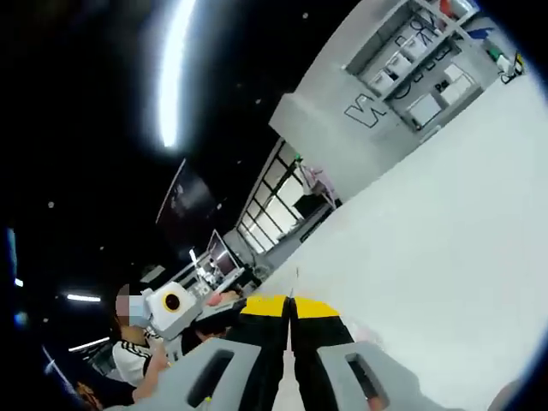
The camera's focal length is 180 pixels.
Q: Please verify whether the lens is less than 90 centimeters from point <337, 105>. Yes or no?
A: No.
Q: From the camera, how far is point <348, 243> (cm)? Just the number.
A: 48.1
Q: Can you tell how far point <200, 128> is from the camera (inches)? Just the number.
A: 86.8
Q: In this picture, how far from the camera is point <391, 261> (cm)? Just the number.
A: 24.0
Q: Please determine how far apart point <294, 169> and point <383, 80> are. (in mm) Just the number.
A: 2743
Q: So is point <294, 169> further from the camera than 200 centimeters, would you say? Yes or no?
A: Yes.
